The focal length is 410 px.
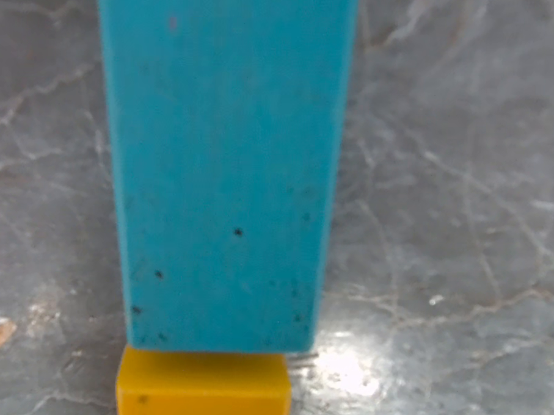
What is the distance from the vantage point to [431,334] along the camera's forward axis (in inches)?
3.29

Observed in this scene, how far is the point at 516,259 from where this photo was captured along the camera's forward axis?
0.265 ft

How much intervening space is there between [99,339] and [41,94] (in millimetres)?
43

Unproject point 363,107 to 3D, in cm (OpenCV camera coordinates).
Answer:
(1.2, -1.4, 6.8)

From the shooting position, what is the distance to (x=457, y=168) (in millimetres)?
74

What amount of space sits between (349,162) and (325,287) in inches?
0.85

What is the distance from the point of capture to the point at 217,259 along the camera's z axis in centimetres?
5.6

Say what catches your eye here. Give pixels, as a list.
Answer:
- yellow block [203,406]
- teal block [226,122]

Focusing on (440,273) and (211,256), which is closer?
(211,256)

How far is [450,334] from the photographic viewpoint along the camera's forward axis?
0.084m

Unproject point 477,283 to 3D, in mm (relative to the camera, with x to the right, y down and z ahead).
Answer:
(35, 13, 81)

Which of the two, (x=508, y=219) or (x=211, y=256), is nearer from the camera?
(x=211, y=256)

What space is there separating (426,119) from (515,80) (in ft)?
0.043

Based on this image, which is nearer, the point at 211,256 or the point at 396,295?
the point at 211,256

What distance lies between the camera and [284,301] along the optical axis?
0.060 metres

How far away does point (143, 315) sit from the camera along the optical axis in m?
0.057

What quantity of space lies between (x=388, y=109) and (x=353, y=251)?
22mm

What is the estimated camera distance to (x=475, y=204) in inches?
3.00
